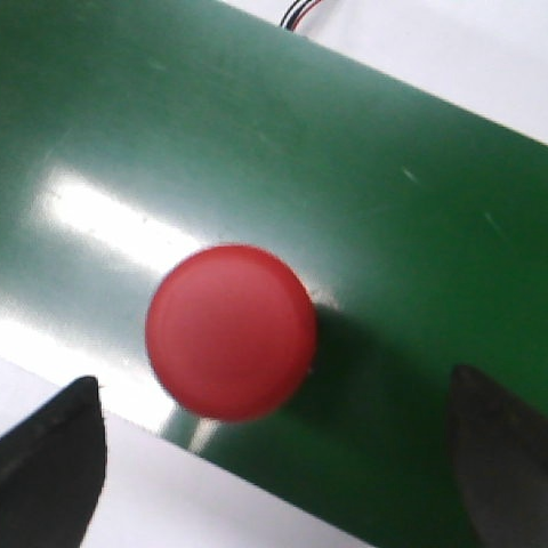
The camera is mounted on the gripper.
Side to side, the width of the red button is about 3.2 centimetres.
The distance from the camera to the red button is 10.4 centimetres.
